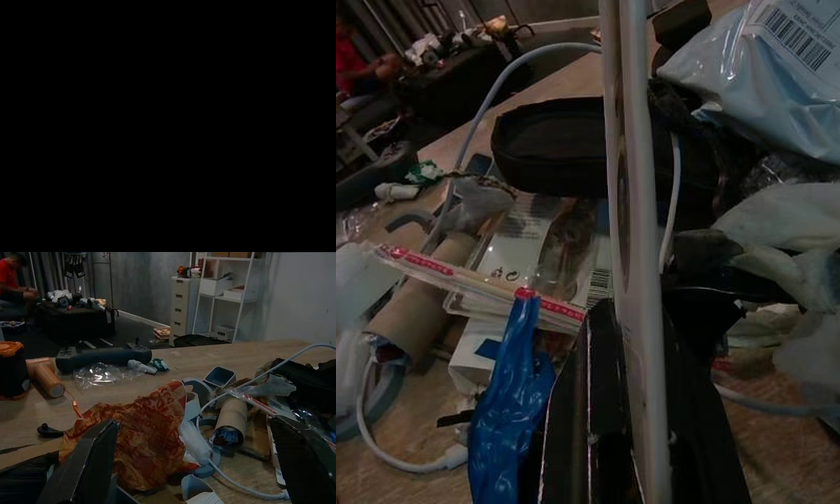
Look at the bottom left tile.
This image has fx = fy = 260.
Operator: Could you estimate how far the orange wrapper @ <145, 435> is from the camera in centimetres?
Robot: About 28.0 centimetres
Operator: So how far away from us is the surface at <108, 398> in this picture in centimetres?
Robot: About 45.3 centimetres
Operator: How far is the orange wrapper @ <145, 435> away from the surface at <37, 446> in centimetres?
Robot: About 13.4 centimetres
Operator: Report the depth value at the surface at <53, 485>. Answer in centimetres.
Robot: About 6.6 centimetres
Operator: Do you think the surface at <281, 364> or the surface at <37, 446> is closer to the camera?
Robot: The surface at <37, 446>
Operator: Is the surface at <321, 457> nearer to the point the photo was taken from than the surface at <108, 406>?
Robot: Yes
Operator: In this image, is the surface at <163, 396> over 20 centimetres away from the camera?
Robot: Yes
